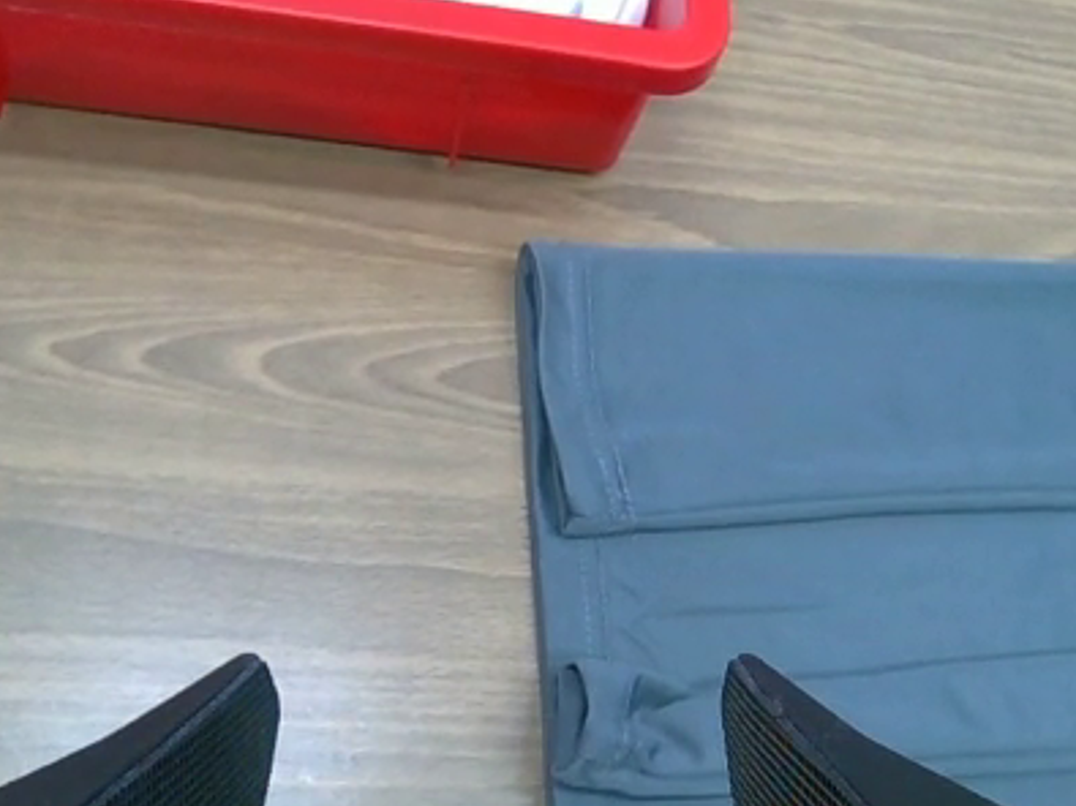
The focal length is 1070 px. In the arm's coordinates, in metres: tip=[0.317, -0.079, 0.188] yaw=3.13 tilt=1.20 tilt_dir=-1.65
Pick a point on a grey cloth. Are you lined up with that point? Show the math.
Grey cloth: pixel (1061, 521)
Spot straight below the gripper: (405, 798)
Error right in the image ~ 0.226 m
Error up in the image ~ 0.099 m
Image right, in the arm's axes = (cos(yaw), sin(yaw)) = (cos(3.13), sin(3.13)) = (-1.000, 0.012)
Image up, in the arm's axes = (-sin(yaw), cos(yaw)) = (-0.012, -1.000)
Move = error right * image right + error up * image up = 0.226 * (-1.000, 0.012) + 0.099 * (-0.012, -1.000) = (-0.227, -0.096) m
Target = tip + move = (0.317, -0.079) + (-0.227, -0.096) = (0.090, -0.175) m
Distance to move = sqrt((-0.227)**2 + (-0.096)**2) = 0.246 m
Lined up (within 0.02 m)? 0.246 >= 0.02, so no
